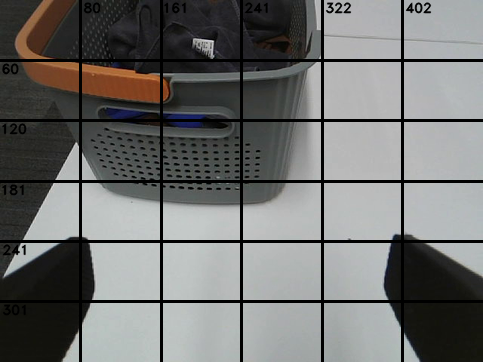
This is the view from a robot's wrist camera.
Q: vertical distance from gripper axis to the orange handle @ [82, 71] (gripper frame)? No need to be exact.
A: Up 38 millimetres
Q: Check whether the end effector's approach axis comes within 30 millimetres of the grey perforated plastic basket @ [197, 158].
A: Nope
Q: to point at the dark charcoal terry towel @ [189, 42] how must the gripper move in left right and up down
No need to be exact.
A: Left 54 millimetres, up 51 millimetres
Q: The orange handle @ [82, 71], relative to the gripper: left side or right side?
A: Left
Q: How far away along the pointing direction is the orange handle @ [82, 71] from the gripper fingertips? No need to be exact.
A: 192 millimetres
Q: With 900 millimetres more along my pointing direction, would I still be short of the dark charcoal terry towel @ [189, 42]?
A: Nope
